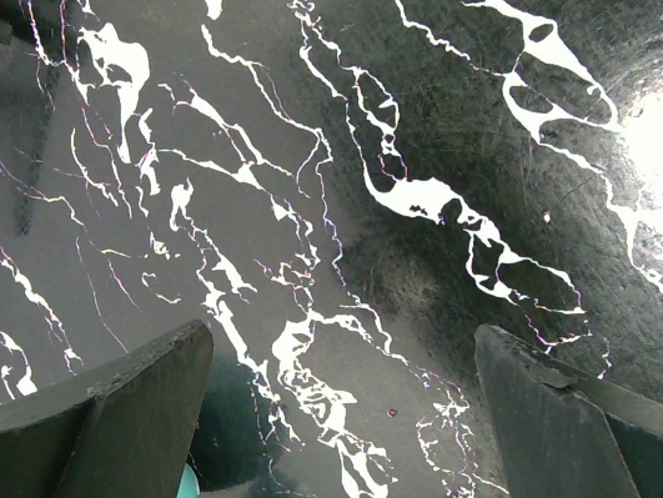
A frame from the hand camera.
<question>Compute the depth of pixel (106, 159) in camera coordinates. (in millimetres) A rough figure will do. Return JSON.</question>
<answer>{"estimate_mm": 224}</answer>
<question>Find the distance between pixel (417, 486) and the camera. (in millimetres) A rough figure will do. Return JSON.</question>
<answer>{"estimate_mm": 193}</answer>
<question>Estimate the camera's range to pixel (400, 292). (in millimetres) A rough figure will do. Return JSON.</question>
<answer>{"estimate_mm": 182}</answer>
